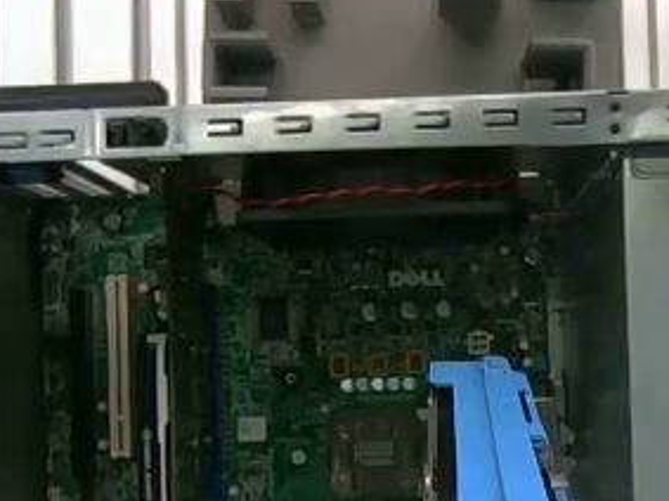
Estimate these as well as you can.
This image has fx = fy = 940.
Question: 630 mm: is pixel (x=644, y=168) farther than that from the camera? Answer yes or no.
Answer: No.

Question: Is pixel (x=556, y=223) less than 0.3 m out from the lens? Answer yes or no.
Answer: No.

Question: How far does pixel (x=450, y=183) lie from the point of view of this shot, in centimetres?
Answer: Around 31.1 cm.

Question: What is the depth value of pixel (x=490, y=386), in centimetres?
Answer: Approximately 24.1 cm.

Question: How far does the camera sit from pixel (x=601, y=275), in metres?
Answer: 0.345 m from the camera.

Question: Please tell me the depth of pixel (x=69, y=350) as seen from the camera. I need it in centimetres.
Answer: 46.2 cm, roughly.

